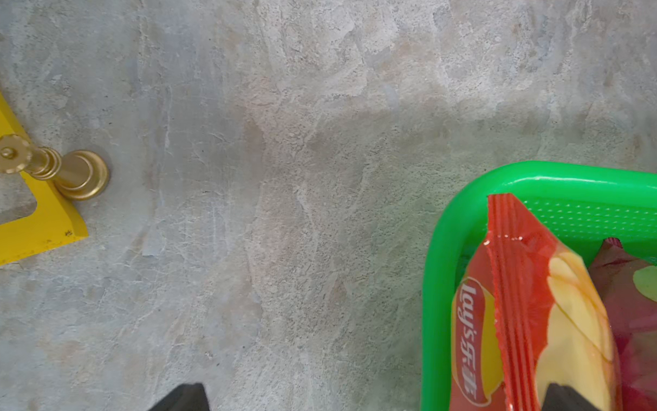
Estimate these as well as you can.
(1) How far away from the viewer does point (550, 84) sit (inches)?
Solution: 11.6in
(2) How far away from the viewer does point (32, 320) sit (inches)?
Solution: 10.1in
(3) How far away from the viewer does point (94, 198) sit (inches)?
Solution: 10.4in
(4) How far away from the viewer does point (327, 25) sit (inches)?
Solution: 11.2in
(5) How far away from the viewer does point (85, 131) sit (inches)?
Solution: 10.5in
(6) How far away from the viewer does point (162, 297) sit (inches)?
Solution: 10.3in
